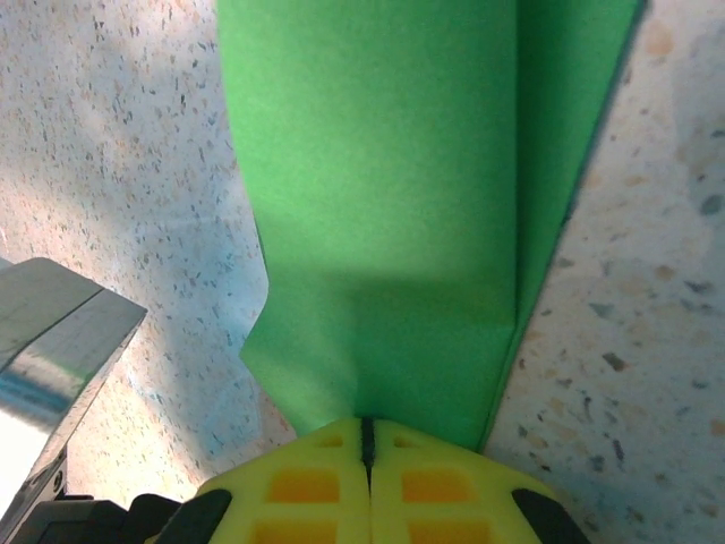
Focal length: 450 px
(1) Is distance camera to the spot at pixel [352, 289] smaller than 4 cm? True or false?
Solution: False.
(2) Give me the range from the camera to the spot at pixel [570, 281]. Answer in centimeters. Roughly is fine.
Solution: 6
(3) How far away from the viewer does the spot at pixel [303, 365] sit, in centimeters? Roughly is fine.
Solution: 10
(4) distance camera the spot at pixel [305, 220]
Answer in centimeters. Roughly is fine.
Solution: 9
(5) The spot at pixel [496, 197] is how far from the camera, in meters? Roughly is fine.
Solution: 0.06
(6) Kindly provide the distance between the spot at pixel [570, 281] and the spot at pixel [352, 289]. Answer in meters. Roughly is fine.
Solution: 0.04
